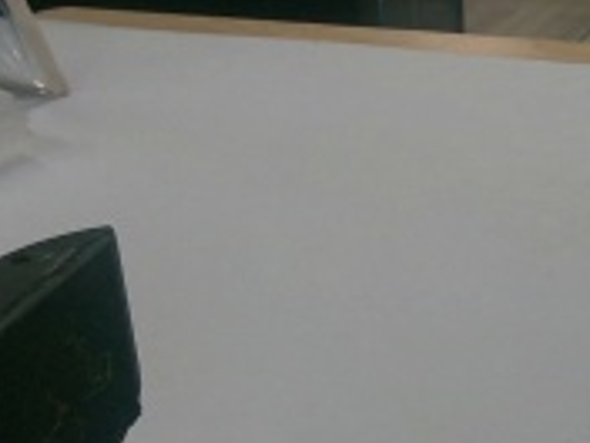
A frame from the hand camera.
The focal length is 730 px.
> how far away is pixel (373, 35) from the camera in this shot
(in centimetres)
Depth: 59.4 cm.
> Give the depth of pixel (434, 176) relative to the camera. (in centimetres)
Close to 32.8 cm.
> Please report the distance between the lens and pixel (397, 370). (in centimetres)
It's about 22.2 cm away.
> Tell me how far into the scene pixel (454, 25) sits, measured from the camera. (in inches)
Its depth is about 86.1 in.
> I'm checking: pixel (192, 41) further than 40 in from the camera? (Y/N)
N.
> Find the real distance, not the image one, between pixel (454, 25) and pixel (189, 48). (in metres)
Approximately 1.788 m.
